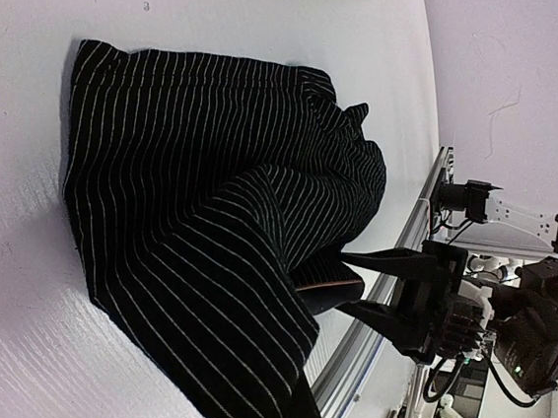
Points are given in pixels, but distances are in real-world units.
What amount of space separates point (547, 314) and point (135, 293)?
308 millimetres

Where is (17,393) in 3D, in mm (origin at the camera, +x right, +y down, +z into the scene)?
(-104, 76, 92)

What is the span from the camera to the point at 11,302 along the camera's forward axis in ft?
0.307

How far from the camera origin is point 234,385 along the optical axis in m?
0.074

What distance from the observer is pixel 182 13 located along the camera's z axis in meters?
0.143

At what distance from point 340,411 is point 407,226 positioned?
0.328 m

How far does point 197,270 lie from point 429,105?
0.694m

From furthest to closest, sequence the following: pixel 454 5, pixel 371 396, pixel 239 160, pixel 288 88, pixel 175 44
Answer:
pixel 454 5
pixel 371 396
pixel 288 88
pixel 239 160
pixel 175 44

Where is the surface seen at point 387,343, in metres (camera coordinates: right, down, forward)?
(0.174, 0.216, 0.490)

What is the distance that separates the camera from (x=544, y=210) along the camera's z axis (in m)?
0.732

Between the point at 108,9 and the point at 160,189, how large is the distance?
0.083 meters

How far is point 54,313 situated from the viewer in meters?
0.109

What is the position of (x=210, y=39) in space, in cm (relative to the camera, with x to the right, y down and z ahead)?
(-3.6, -9.0, 16.1)

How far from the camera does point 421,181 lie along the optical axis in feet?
2.020

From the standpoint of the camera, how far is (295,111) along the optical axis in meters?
0.208

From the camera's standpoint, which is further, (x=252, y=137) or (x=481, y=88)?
(x=481, y=88)

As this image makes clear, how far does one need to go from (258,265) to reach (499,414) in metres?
5.733

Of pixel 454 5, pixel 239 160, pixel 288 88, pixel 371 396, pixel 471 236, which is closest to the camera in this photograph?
pixel 239 160

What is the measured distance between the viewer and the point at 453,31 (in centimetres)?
67.9

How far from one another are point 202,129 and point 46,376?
0.133m

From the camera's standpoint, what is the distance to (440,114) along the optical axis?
806 mm

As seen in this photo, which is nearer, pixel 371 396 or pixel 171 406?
pixel 171 406

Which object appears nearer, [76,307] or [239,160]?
[76,307]
